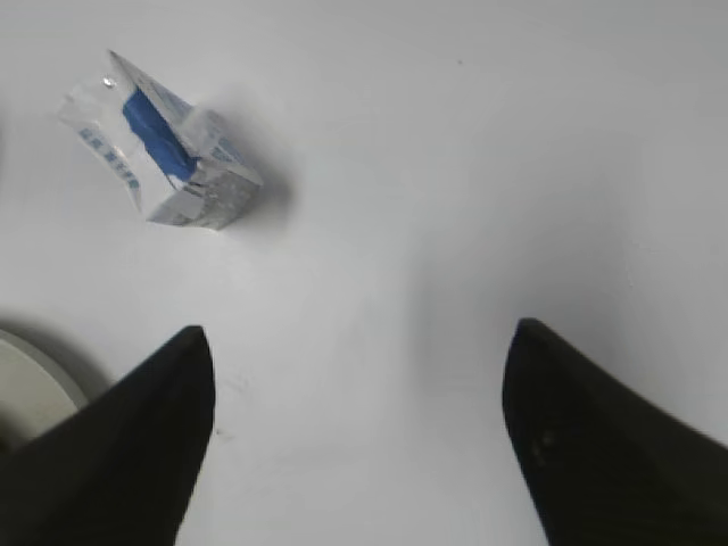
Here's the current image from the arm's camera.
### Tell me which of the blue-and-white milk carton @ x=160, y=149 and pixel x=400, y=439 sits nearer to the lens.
The blue-and-white milk carton @ x=160, y=149

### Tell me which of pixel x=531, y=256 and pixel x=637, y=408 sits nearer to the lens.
Pixel x=637, y=408

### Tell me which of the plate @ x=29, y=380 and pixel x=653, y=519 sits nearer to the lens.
Pixel x=653, y=519

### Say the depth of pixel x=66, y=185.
325mm

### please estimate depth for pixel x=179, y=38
322mm

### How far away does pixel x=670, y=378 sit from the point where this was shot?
310mm

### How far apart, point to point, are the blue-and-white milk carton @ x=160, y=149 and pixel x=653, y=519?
213mm

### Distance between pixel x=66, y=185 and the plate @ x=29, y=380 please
111mm

